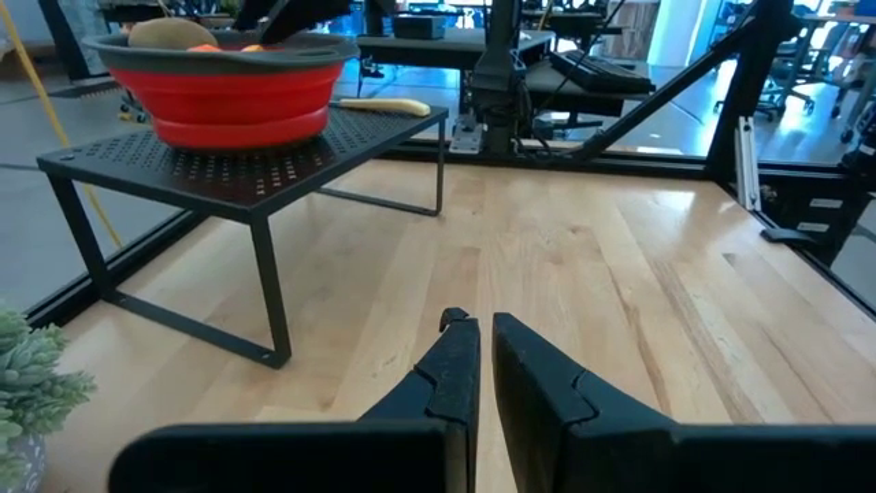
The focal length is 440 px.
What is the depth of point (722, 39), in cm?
65.3
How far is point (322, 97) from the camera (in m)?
0.364
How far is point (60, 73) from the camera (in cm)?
445.3
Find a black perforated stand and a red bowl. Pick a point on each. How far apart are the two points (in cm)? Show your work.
Black perforated stand: pixel (236, 186), depth ~ 30.2 cm
Red bowl: pixel (229, 100), depth ~ 30.8 cm
Difference across the image ~ 6.2 cm
Depth difference = 30.8 - 30.2 = 0.6 cm
Total distance = sqrt(difference across the image**2 + depth difference**2) = sqrt(6.2**2 + 0.6**2) = 6.2 cm
